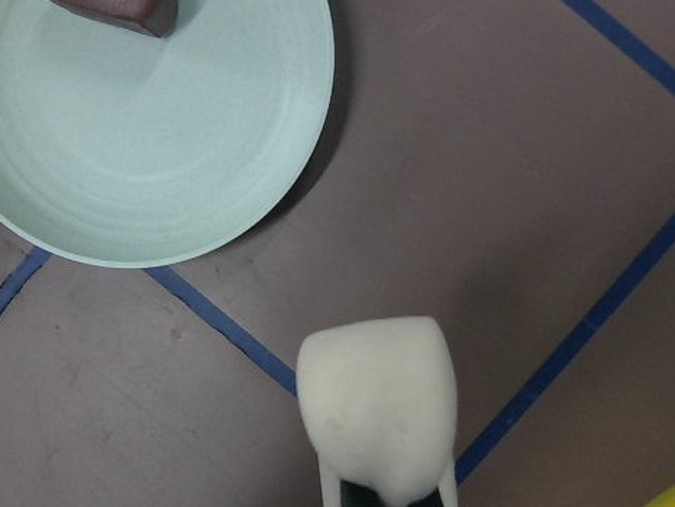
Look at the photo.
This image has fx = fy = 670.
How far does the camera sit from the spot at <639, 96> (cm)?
33.3 centimeters or so.
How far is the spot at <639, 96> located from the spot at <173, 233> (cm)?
About 24.2 centimeters apart.
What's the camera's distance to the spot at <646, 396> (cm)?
I'd say 34.1 centimeters.
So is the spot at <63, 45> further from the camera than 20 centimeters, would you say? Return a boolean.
True
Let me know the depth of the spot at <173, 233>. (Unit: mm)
Estimated at 336 millimeters.
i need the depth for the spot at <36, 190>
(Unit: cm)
Depth: 34.1 centimeters.
